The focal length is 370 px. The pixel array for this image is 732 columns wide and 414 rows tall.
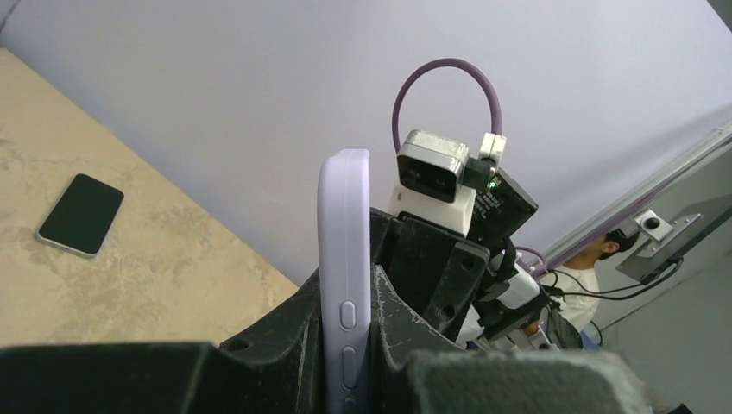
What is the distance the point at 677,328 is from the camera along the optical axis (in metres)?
2.464

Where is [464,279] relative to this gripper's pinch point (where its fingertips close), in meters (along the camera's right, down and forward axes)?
(0.067, 0.019, 0.086)

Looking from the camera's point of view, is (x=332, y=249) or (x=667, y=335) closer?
(x=332, y=249)

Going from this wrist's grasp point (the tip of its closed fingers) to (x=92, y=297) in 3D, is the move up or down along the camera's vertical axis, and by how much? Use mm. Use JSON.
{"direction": "down", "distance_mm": 86}

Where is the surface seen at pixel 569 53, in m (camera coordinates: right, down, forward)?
(0.350, -0.279, 0.651)

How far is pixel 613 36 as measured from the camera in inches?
25.17

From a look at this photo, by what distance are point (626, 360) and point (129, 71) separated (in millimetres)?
3194

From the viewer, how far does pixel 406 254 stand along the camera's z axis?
252 mm

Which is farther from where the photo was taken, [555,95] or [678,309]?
[678,309]

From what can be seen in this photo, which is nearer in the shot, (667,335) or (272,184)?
(272,184)

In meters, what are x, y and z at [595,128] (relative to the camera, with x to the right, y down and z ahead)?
(0.423, -0.156, 0.697)

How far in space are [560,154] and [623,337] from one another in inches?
105.11

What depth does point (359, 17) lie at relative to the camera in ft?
2.105

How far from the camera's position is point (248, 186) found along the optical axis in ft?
2.506

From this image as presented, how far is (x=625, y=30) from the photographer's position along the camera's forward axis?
63.6 centimetres

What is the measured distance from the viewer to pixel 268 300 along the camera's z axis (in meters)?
0.718

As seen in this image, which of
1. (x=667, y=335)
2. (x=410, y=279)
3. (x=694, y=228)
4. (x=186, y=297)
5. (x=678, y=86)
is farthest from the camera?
(x=667, y=335)

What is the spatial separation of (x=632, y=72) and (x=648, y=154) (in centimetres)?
16.4

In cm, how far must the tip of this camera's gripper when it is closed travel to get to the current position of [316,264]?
70.0

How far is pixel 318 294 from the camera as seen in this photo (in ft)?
0.354

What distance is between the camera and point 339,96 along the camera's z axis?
0.692 metres

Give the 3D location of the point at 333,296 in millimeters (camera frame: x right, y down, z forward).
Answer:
(-9, 20, 87)

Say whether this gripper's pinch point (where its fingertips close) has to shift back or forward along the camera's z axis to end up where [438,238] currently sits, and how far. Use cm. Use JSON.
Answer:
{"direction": "forward", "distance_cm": 9.9}

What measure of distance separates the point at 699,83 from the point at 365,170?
33.57 inches

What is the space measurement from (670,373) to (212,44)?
3.046 m

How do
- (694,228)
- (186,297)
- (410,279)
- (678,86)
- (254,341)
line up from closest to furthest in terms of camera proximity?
(254,341) < (410,279) < (186,297) < (694,228) < (678,86)

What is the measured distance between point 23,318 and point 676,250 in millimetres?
897
